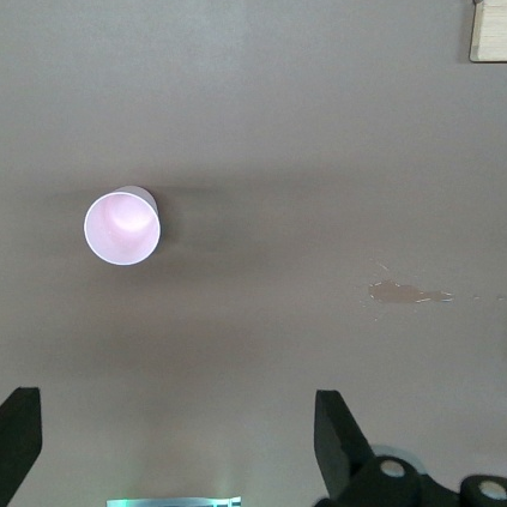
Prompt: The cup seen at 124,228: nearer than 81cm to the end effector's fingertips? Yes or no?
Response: yes

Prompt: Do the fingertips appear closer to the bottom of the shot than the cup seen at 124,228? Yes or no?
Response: yes

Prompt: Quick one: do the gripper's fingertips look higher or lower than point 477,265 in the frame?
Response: lower

